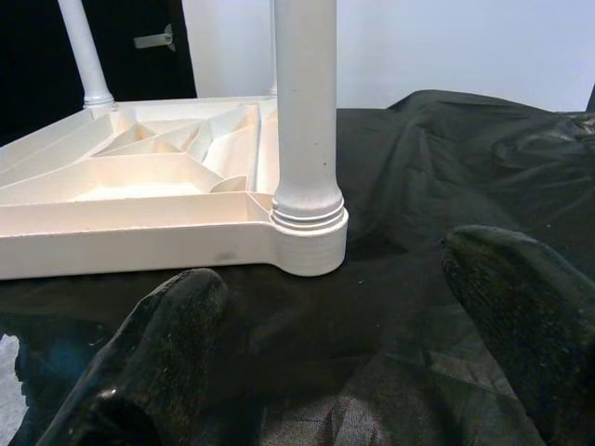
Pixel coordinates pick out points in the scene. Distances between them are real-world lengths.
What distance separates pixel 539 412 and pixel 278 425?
4.37 inches

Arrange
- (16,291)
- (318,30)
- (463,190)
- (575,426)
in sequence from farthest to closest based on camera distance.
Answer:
(463,190) > (16,291) > (318,30) > (575,426)

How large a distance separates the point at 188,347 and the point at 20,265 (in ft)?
0.730

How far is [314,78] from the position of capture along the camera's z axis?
198mm

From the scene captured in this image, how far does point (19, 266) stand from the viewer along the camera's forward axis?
0.237m

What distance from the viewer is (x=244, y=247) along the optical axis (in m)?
0.239

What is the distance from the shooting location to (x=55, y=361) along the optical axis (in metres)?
0.186

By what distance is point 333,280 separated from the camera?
0.242 metres

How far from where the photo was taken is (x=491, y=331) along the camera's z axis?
0.082 m

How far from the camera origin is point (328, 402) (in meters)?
0.162

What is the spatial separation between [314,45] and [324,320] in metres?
0.145

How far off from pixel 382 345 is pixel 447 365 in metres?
0.031

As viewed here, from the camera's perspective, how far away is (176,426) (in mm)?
66

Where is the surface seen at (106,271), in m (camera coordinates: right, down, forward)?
(-0.123, 0.034, 0.241)

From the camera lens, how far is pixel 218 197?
0.259 m

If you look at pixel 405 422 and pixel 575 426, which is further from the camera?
pixel 405 422

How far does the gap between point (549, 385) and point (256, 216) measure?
204mm

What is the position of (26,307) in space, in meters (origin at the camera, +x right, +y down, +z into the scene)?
(-0.161, 0.052, 0.222)

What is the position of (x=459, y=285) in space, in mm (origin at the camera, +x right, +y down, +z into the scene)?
(40, 17, 94)

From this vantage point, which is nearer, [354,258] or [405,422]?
[405,422]

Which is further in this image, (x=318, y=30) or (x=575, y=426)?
(x=318, y=30)

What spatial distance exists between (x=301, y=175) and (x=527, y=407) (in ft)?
0.549

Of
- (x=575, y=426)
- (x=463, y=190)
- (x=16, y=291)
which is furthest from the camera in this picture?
(x=463, y=190)
